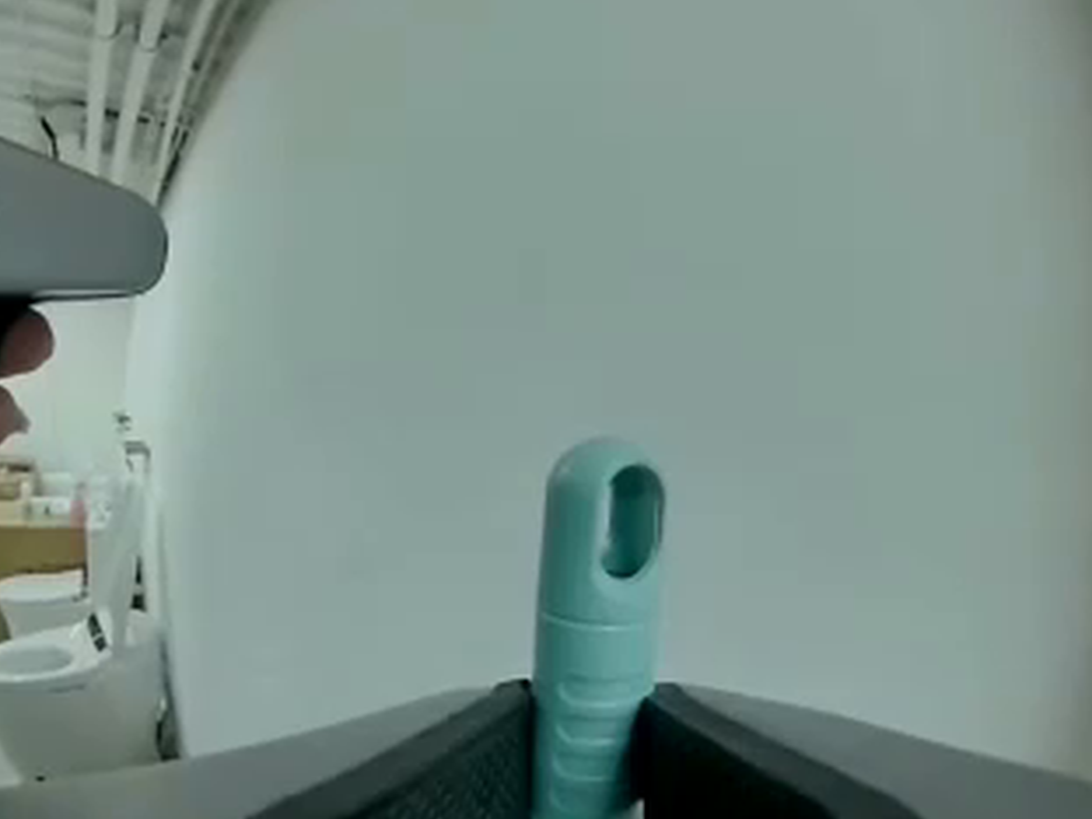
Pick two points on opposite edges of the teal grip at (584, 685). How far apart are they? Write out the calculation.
Physical span ~ 2.3 cm
Edge pixels: (532, 682), (648, 690)
Span in pixels = sqrt((648 - 532)**2 + (690 - 682)**2) = 116 px
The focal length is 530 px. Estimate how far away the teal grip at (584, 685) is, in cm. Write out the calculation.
Distance = focal length * physical span / span in pixels = 530 * 2.3 / 116 = 10.5 cm
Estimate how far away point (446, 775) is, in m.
0.074
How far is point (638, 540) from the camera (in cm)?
10.1
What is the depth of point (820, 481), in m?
0.196
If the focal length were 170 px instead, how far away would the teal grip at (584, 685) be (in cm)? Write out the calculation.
Distance = focal length * physical span / span in pixels = 170 * 2.3 / 116 = 3.4 cm
